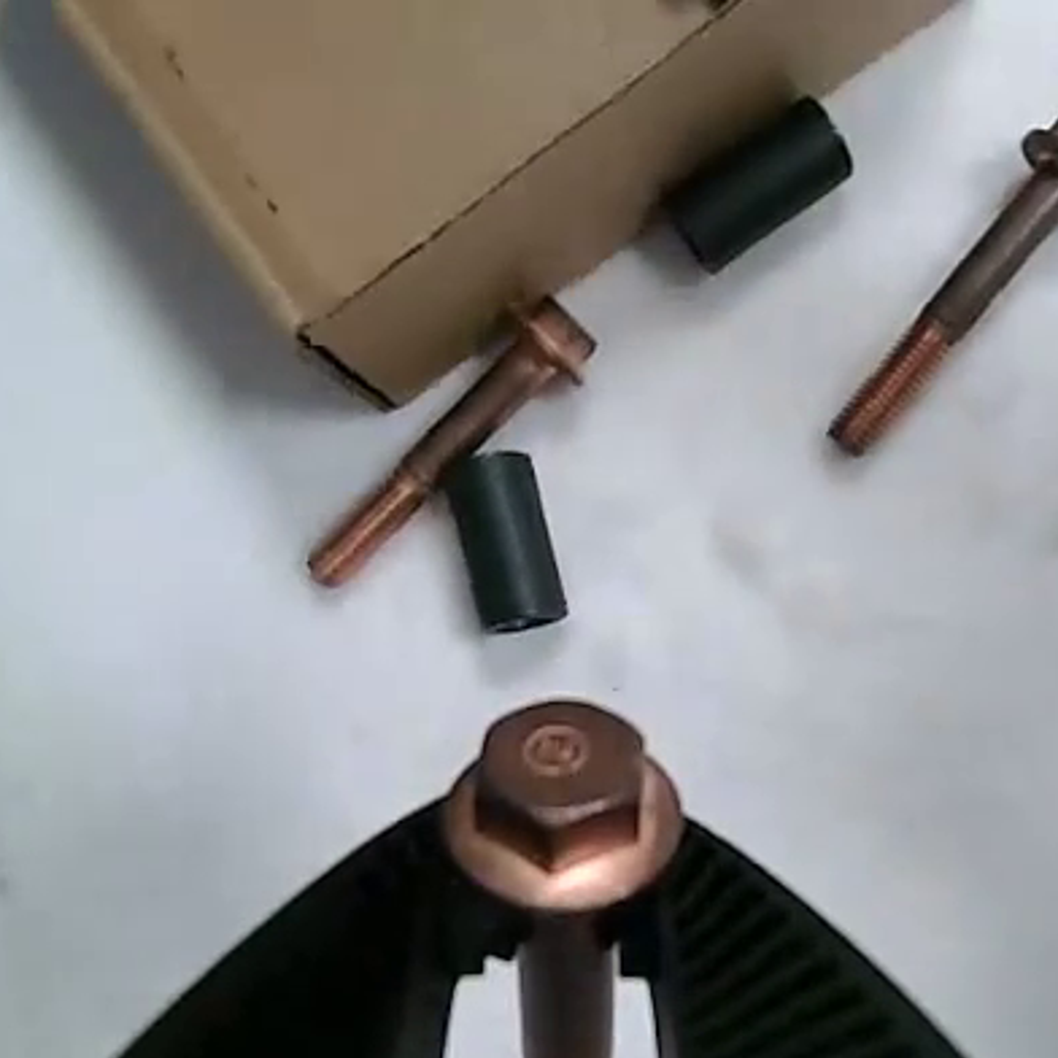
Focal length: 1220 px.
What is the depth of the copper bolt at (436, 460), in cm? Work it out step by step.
Actual size: about 7.4 cm
Opposite edges: (318, 579), (576, 321)
Size in pixels = sqrt((576 - 318)^2 + (579 - 321)^2) = 365 px
Distance from the camera = focal length * actual size / size in pixels = 1220 * 7.4 / 365 = 24.7 cm
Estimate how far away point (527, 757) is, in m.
0.12
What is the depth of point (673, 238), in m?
0.25
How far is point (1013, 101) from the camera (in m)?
0.24
